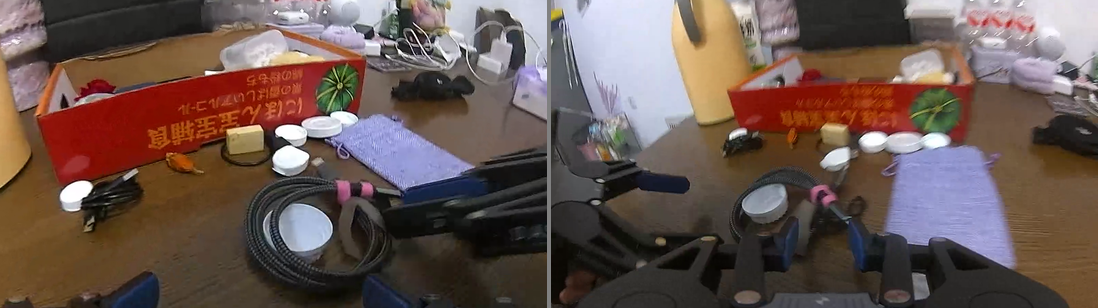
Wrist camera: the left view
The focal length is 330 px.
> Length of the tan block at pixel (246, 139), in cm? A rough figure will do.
4 cm
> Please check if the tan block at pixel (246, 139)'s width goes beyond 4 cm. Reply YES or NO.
NO
